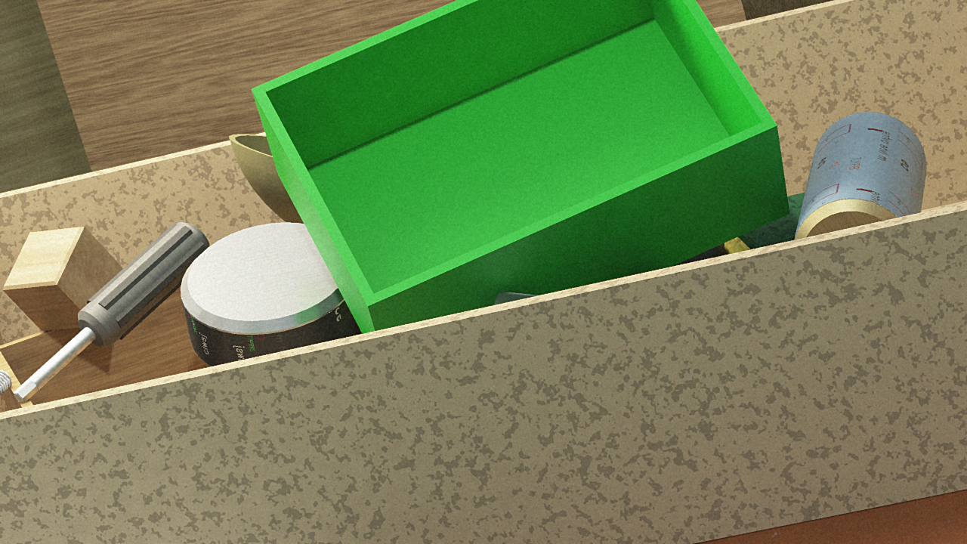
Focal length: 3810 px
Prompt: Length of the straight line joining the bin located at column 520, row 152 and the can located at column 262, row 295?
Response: approximately 0.14m

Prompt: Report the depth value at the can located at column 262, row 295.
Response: approximately 1.77m

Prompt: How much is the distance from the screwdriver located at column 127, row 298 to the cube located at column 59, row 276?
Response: approximately 0.06m

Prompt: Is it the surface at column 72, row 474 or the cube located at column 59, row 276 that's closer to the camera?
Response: the surface at column 72, row 474

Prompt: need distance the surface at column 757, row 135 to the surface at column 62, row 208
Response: approximately 0.50m

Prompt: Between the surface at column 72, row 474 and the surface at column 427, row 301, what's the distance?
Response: approximately 0.17m

